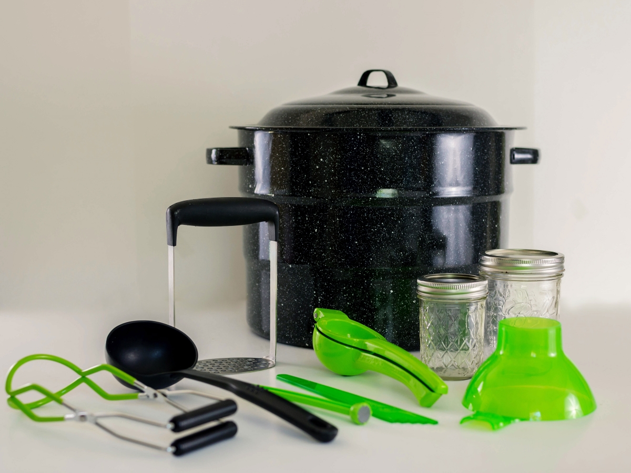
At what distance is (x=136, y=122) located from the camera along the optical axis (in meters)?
1.15

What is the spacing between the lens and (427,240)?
848 millimetres

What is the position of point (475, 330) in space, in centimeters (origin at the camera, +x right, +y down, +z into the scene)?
(18, 11, 76)

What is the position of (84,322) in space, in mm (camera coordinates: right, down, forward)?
(-366, 136, 1059)

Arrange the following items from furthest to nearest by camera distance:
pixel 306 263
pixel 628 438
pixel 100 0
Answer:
1. pixel 100 0
2. pixel 306 263
3. pixel 628 438

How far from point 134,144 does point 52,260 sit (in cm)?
25

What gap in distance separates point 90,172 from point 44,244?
0.15 m

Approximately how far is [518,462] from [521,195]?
81 centimetres

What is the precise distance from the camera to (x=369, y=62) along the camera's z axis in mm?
1238

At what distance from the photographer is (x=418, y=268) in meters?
0.85

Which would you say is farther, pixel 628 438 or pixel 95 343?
pixel 95 343

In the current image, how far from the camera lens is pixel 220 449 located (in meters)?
0.57

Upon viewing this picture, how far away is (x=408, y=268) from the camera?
33.4 inches

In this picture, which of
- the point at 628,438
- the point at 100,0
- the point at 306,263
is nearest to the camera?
the point at 628,438

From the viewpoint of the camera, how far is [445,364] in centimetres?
76

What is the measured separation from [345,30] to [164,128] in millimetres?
373

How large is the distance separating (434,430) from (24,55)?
0.90 meters

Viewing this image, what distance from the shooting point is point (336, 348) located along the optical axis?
76 centimetres

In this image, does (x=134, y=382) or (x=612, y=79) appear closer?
(x=134, y=382)

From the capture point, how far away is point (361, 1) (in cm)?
122

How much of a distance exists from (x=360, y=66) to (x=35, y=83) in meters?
0.57

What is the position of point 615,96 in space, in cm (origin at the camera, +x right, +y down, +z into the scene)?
(55, -26, 122)

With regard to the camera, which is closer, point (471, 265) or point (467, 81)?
point (471, 265)
